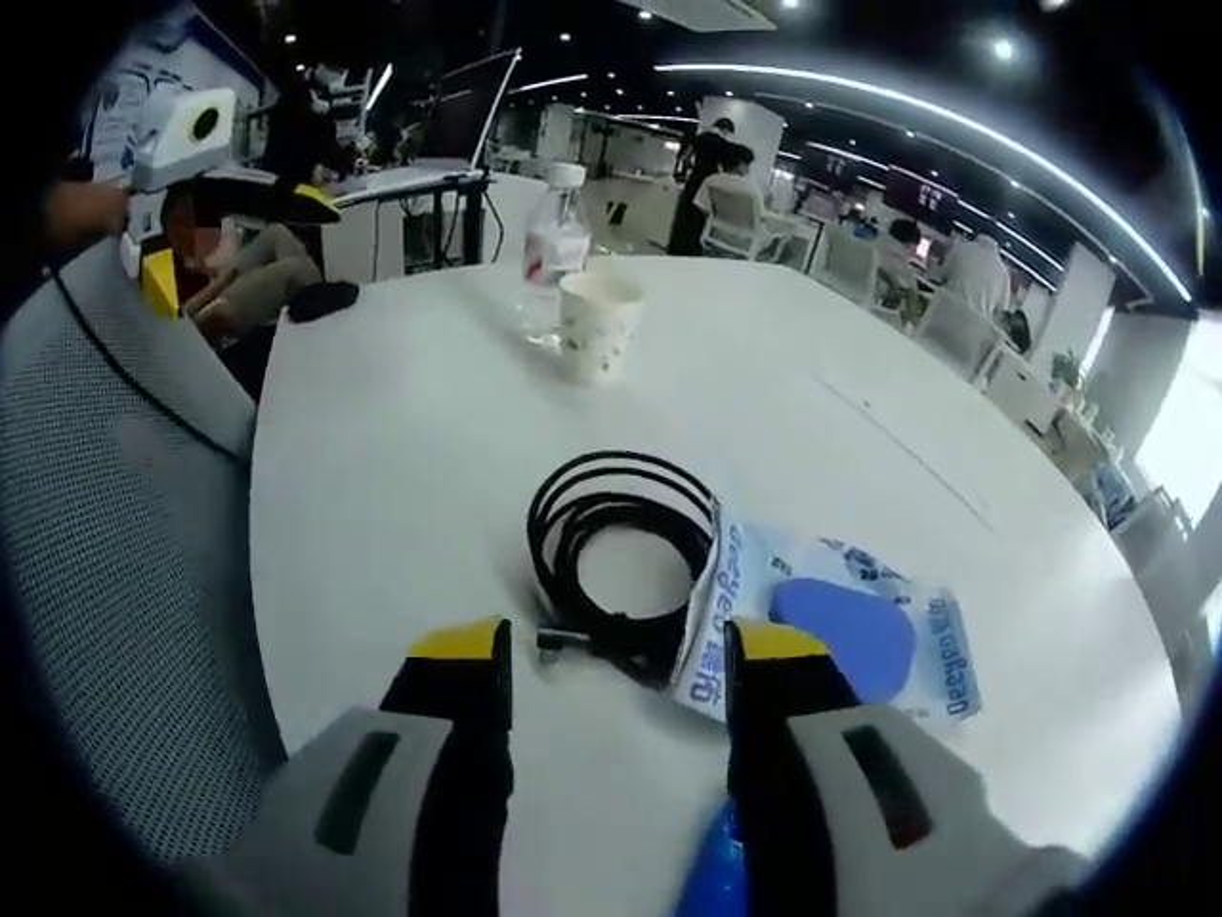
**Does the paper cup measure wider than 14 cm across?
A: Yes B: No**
B

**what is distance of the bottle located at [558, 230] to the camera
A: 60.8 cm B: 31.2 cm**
B

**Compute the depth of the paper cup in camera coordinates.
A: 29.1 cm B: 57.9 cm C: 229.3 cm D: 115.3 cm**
A

